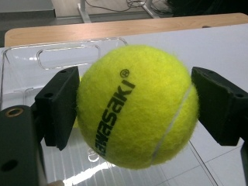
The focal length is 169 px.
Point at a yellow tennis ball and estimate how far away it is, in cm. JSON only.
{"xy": [136, 106], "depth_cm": 6.1}
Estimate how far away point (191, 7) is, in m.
1.804
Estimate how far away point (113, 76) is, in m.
0.065
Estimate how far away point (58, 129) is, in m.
0.074
